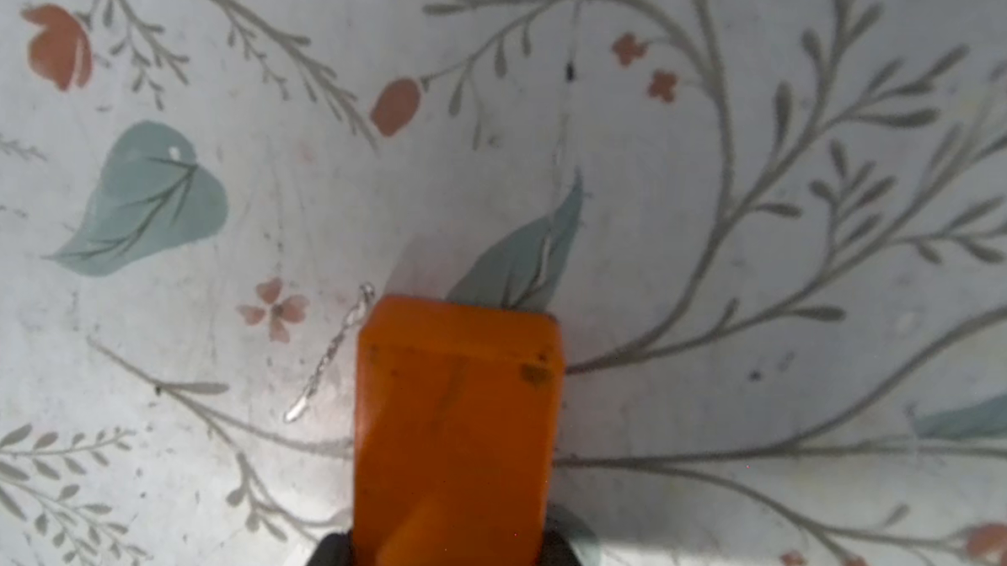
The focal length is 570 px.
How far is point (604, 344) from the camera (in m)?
0.089
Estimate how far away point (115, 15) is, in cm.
8.4
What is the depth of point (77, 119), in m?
0.090
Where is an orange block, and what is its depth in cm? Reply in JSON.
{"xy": [460, 370], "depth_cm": 7.8}
